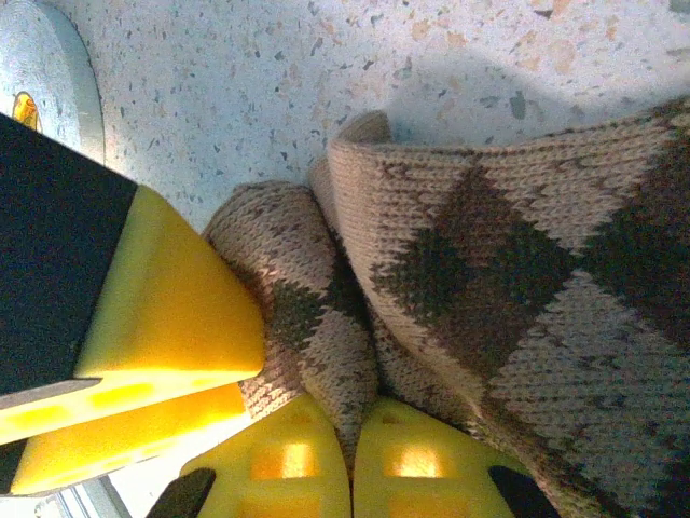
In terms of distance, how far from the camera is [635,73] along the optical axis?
0.07 m

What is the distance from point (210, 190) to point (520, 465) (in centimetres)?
12.0

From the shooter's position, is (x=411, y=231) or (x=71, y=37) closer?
(x=411, y=231)

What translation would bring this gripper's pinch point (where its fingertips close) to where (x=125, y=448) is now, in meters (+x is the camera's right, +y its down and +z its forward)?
(-0.062, 0.016, 0.021)

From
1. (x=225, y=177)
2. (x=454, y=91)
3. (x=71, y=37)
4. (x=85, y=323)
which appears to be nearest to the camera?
(x=85, y=323)

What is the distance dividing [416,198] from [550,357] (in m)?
0.04

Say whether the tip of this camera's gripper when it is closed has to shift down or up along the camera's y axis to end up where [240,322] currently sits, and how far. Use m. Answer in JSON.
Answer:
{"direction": "up", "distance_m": 0.023}

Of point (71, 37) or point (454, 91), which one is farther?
point (71, 37)

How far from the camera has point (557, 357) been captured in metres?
0.07

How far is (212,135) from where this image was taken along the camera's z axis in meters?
0.14

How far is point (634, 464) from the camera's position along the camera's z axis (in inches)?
2.50

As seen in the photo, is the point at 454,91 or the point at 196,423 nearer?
the point at 454,91

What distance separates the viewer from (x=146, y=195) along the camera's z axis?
0.07 meters

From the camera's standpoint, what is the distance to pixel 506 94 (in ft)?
0.27

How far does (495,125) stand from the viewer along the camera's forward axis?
8.4 centimetres

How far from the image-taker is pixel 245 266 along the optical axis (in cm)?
9.4

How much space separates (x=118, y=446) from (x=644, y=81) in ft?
0.47

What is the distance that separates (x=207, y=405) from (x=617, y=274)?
10.9 centimetres

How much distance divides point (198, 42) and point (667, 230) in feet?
0.45

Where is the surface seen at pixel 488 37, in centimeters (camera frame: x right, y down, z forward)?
(2.8, -4.4, 8.2)

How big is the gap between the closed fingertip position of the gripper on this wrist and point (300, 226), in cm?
4.4

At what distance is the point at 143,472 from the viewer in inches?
8.05

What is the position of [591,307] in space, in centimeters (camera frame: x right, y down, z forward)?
(3.9, 0.7, 6.7)

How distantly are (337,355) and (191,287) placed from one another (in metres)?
0.03

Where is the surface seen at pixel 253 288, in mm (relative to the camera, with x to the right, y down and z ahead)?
(-20, 6, 93)

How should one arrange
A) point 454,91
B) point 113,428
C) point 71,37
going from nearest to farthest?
point 454,91 < point 113,428 < point 71,37

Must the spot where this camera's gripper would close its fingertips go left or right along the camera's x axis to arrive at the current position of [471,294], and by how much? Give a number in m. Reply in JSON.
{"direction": "right", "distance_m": 0.021}
